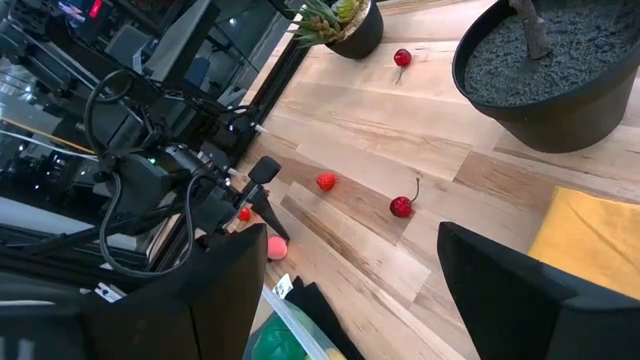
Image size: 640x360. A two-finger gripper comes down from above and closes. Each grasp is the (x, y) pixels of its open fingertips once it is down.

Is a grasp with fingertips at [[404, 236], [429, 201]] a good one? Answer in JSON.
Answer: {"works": false, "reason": "misses"}

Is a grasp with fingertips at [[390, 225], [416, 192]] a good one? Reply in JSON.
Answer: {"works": true}

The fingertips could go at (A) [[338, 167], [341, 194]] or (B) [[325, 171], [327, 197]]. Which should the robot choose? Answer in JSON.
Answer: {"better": "B", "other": "slips"}

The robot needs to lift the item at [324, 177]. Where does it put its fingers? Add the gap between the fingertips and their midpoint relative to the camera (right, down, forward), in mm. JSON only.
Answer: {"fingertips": [[319, 195], [337, 169]], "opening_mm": 44, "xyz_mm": [2, 2, 451]}

